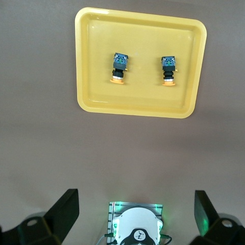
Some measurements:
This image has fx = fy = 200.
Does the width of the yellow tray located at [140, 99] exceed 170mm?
yep

